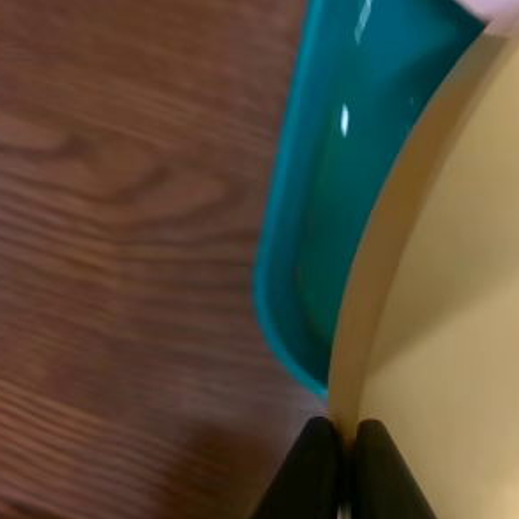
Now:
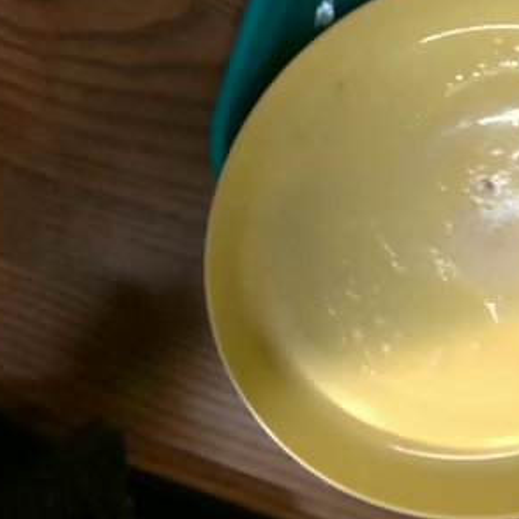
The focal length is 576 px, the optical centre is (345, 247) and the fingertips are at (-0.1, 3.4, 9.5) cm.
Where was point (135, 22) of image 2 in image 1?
[187, 207]
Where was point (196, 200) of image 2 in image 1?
[252, 348]
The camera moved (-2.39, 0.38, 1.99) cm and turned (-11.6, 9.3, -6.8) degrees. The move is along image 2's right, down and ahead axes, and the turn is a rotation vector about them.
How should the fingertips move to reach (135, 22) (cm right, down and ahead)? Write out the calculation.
Same point in image 1: (187, 207)
Lens distortion: small
Corrected for the turn = (187, 207) rotated by (11.6, -9.3, 6.8) degrees = (86, 53)
Parallax in x = 86 - 135 = -49 px
Pixels from centre = 86 - 345 = -259 px
Depth = (focal length * move right - pixels from centre * move ahead) / parallax = (576 * (-2.39) - (-259) * 1.99) / (-49) = (-1376.64 - (-515.41)) / (-49) = -861.23 / (-49) = 17.6 cm
Right of the camera = (x - centre x) * depth / focal length = (135 - 345) * 17.6 / 576 = -6.4 cm
Down from the camera = (y - centre y) * depth / focal length = (22 - 247) * 17.6 / 576 = -6.9 cm
Offset = (right, down, depth) - fingertips = (-6.4, -6.9, 17.6) - (-0.1, 3.4, 9.5) = (-6.3, -10.3, 8.1) cm
Would the fingertips close on that exact spot? no
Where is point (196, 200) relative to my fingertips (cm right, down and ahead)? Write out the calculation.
Same point in image 1: (252, 348)
Lens distortion: small
Corrected for the turn = (252, 348) rotated by (11.6, -9.3, 6.8) degrees = (150, 214)
Parallax in x = 150 - 196 = -46 px
Pixels from centre = 150 - 345 = -195 px
Depth = (focal length * move right - pixels from centre * move ahead) / parallax = (576 * (-2.39) - (-195) * 1.99) / (-46) = (-1376.64 - (-388.05)) / (-46) = -988.59 / (-46) = 21.5 cm
Right of the camera = (x - centre x) * depth / focal length = (196 - 345) * 21.5 / 576 = -5.6 cm
Down from the camera = (y - centre y) * depth / focal length = (200 - 247) * 21.5 / 576 = -1.8 cm
Offset = (right, down, depth) - fingertips = (-5.6, -1.8, 21.5) - (-0.1, 3.4, 9.5) = (-5.5, -5.2, 12.0) cm
Would the fingertips close on that exact spot? no
